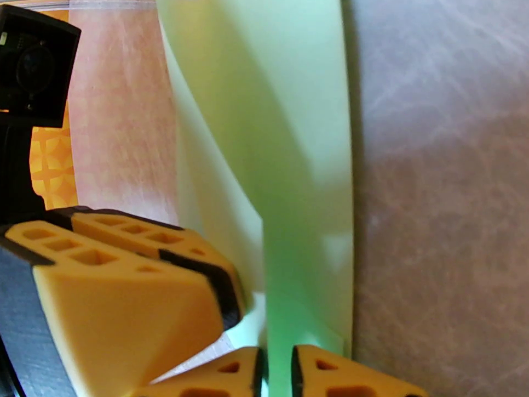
> Sideways, where's the paper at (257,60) compared to the fingertips?
Left: 0.6 centimeters
> Robot self-check: advance 2 centimeters in gripper direction; still short of the paper? Write 1 for yes and 0 for no.
1
> In the eye-in-hand camera, how far vertically is the paper from the gripper's approach line?
Up: 6.4 centimeters
